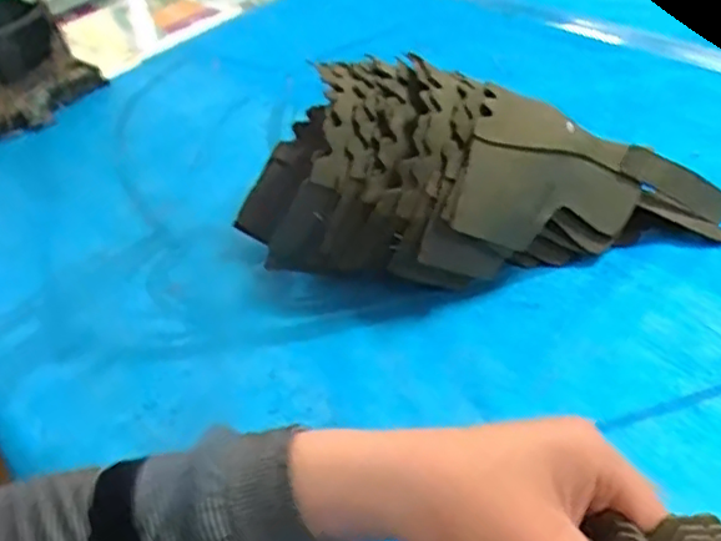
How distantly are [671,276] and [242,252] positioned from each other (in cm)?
34.5

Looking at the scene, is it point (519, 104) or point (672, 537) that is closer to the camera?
point (672, 537)

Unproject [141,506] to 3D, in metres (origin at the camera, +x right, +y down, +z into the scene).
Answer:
(-0.090, 0.097, 0.286)

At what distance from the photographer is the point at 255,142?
30.56 inches

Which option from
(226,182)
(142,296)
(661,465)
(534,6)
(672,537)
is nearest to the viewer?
(672,537)

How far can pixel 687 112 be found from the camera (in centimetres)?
73.7

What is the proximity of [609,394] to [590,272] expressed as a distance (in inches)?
4.87

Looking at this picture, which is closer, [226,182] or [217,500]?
[217,500]

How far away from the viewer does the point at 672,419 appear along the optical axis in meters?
0.433

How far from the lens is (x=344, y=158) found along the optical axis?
53.0cm

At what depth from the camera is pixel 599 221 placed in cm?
54.2

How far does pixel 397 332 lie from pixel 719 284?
0.787ft

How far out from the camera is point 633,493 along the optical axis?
0.268 m

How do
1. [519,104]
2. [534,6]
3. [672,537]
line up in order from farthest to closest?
1. [534,6]
2. [519,104]
3. [672,537]

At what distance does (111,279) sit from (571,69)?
599 millimetres

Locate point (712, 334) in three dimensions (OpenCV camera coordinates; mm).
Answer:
(243, 44, 482)

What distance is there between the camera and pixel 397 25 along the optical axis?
104.9 cm

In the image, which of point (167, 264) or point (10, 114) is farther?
point (10, 114)

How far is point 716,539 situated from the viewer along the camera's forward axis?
0.258 meters

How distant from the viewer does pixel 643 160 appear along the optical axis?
563 mm

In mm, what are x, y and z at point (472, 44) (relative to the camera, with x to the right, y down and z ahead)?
(155, -315, 984)

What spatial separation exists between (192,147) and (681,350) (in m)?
0.553

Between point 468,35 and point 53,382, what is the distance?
747mm
